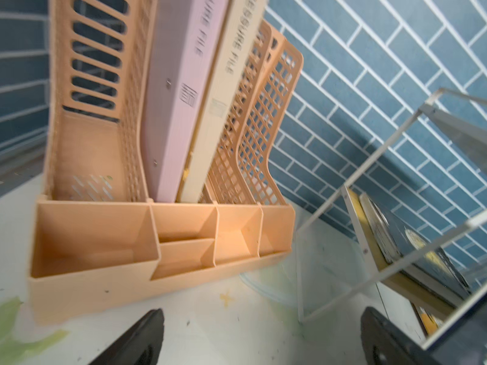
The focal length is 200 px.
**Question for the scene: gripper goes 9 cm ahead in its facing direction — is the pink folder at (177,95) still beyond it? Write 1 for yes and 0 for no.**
1

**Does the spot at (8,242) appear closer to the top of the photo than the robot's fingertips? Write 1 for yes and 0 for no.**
1

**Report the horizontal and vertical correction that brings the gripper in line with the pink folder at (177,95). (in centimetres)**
left 7 cm and up 8 cm

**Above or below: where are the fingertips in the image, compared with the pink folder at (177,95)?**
below

